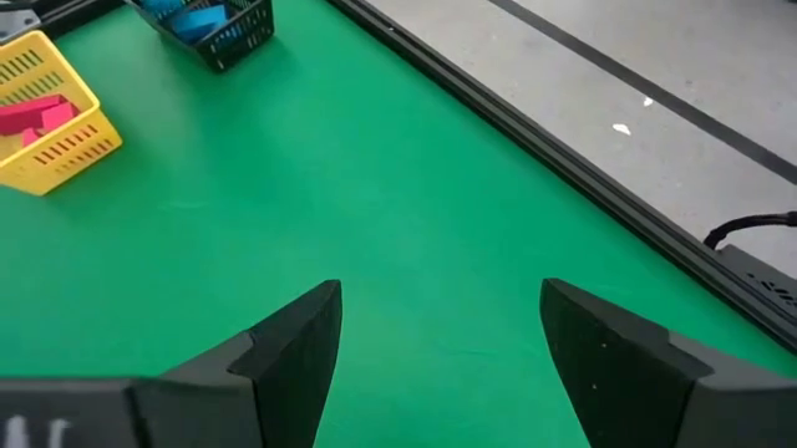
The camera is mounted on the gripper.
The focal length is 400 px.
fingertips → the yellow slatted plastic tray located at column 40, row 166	42 cm.
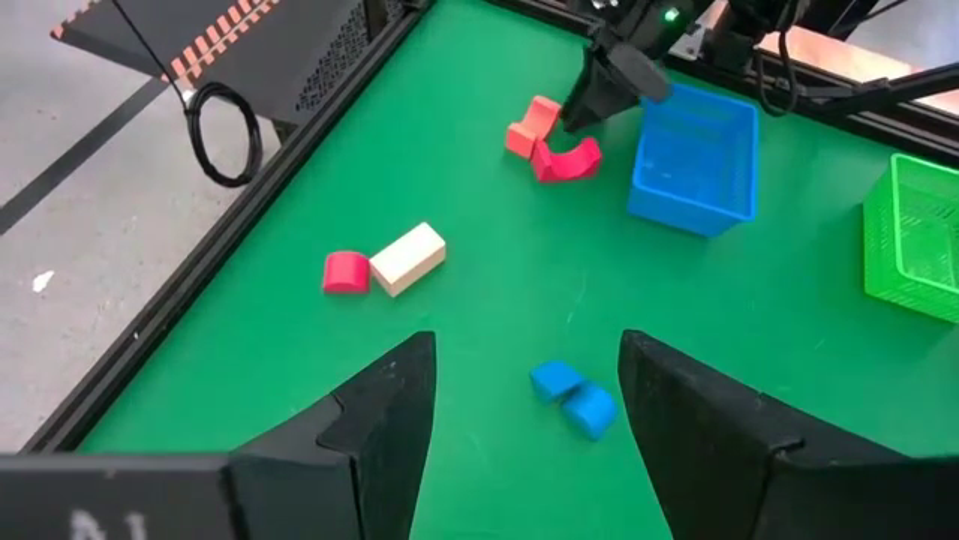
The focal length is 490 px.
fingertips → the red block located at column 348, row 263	32 cm.
